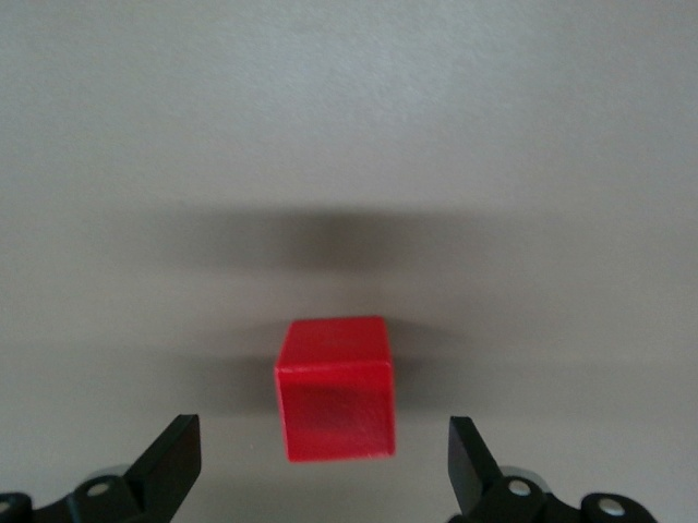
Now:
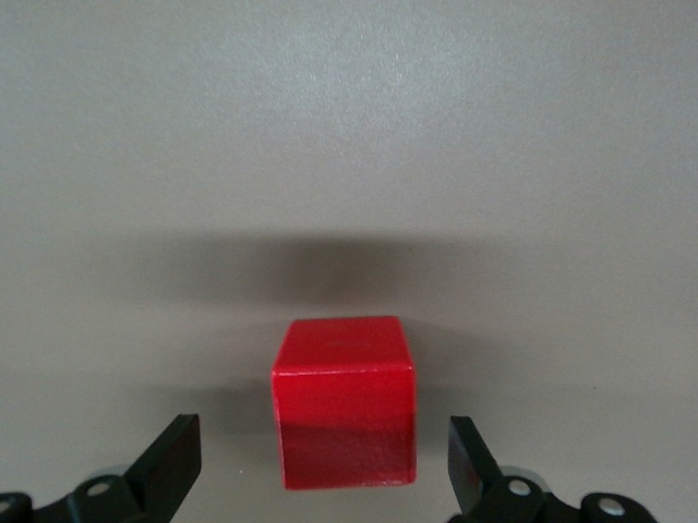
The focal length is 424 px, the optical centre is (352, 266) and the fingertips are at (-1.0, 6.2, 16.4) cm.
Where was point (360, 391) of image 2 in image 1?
[348, 383]
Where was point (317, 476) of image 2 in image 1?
[315, 451]
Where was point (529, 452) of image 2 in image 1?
[520, 426]
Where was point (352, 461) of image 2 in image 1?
[343, 439]
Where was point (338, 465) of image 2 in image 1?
[331, 443]
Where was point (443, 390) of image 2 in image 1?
[435, 361]
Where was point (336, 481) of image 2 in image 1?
[330, 455]
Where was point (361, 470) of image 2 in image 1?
[350, 446]
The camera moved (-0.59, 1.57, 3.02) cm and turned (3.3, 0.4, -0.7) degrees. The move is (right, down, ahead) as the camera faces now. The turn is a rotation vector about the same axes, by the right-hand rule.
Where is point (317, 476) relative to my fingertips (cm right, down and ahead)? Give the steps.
Match in image 1: (315, 451)
Lens distortion: small
With the camera's turn undone = (315, 451) rotated by (-3.3, -0.4, 0.7) degrees = (308, 480)
Parallax in x = 308 - 317 = -9 px, too small to triangulate
Depth by eye ≈ 14.6 cm
Right of the camera = (x - centre x) * depth / focal length = (317 - 352) * 14.6 / 424 = -1.2 cm
Down from the camera = (y - centre y) * depth / focal length = (476 - 266) * 14.6 / 424 = 7.2 cm
From the fingertips = (right, down, depth) - fingertips = (-1.2, 7.2, 14.6) - (-1.0, 6.2, 16.4) = (-0.2, 1.0, -1.8) cm
Between the fingers? yes
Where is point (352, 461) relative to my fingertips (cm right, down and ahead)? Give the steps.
Match in image 1: (343, 439)
Lens distortion: small
With the camera's turn undone = (343, 439) rotated by (-3.3, -0.4, 0.7) degrees = (337, 468)
Parallax in x = 337 - 352 = -15 px
Pixels from centre = 337 - 352 = -15 px
Depth = (focal length * move right - pixels from centre * move ahead) / parallax = (424 * (-0.59) - (-15) * 3.02) / (-15) = (-250.16 - (-45.3)) / (-15) = -204.86 / (-15) = 13.7 cm
Right of the camera = (x - centre x) * depth / focal length = (352 - 352) * 13.7 / 424 = 0.0 cm
Down from the camera = (y - centre y) * depth / focal length = (461 - 266) * 13.7 / 424 = 6.3 cm
From the fingertips = (right, down, depth) - fingertips = (0.0, 6.3, 13.7) - (-1.0, 6.2, 16.4) = (1.0, 0.1, -2.7) cm
Between the fingers? maybe
